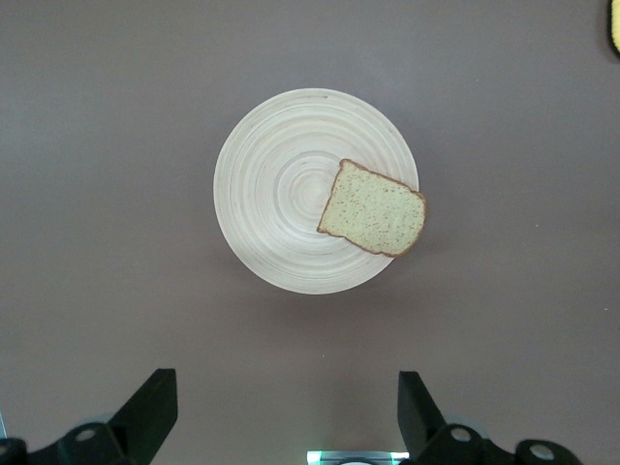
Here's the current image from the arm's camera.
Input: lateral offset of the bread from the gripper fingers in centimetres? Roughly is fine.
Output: right by 10
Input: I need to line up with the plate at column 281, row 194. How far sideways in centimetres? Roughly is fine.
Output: left by 4
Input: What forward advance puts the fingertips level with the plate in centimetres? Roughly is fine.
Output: 42
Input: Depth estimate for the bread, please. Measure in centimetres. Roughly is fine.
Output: 54
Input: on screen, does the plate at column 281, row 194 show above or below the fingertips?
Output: above
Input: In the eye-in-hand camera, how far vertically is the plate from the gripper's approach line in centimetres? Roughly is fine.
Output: up by 9
